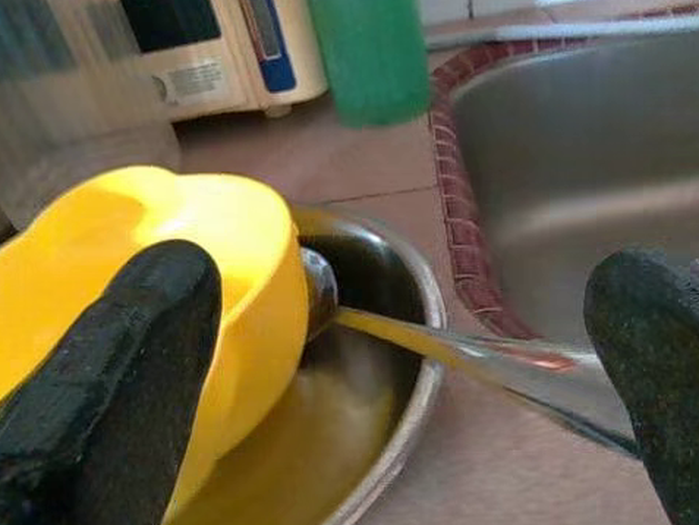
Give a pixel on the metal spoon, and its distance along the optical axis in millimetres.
x=479, y=358, 160 millimeters
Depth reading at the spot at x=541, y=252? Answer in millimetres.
Roughly 459 millimeters from the viewpoint.
